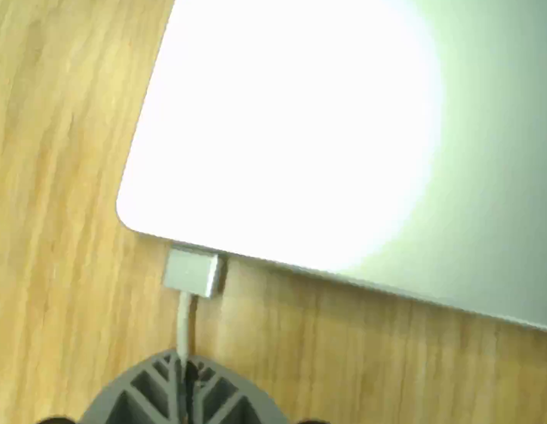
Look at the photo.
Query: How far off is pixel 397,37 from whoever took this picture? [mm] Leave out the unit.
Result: 120
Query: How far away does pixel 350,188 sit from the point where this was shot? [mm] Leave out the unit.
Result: 110
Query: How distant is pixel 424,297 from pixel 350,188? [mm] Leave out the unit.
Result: 36
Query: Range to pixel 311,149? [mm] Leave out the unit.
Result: 108
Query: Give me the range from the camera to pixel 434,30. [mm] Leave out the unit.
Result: 122
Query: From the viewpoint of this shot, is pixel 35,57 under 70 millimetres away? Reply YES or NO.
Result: NO
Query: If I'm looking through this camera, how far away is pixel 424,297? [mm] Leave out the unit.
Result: 106
